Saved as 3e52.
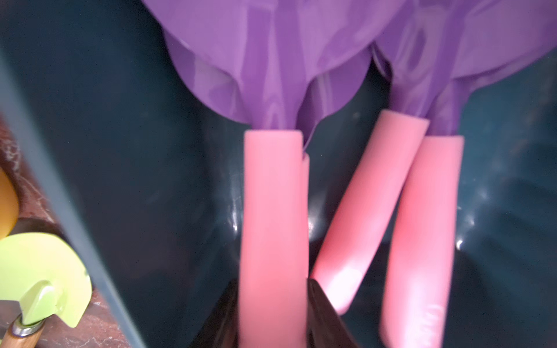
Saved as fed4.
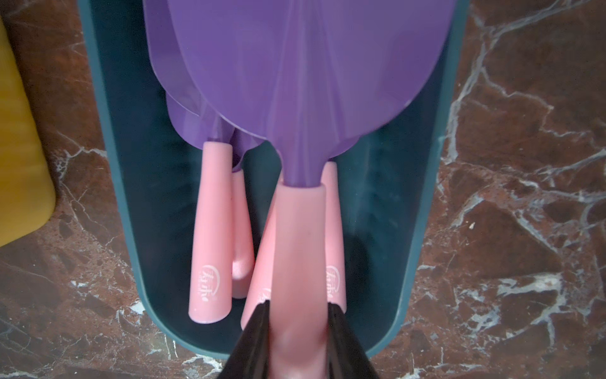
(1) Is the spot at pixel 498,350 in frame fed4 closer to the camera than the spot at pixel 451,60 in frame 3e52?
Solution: nope
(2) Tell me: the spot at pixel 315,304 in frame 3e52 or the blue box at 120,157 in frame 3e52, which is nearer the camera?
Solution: the blue box at 120,157 in frame 3e52
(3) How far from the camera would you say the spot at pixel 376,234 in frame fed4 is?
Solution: around 158 mm
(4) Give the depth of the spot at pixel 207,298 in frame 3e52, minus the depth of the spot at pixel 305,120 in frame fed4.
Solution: 33 mm
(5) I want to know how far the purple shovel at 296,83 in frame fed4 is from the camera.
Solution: around 64 mm
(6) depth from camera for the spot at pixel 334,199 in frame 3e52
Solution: around 107 mm
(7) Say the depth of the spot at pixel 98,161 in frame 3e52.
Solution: around 46 mm
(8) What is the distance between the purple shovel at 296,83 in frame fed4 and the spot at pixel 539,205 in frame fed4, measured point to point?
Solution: around 223 mm
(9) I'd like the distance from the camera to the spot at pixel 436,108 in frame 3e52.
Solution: around 74 mm
